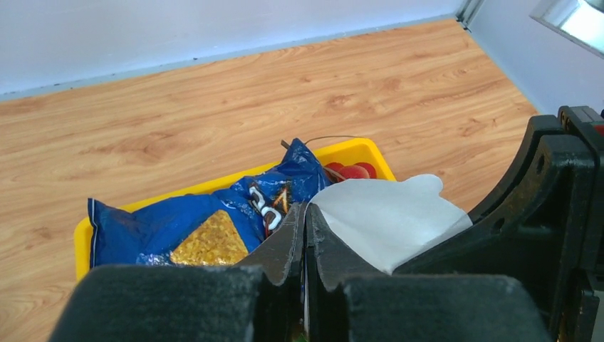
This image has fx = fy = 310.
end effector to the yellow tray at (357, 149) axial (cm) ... 21.2
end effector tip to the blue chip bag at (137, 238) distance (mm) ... 199
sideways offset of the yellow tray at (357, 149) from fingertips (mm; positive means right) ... 70
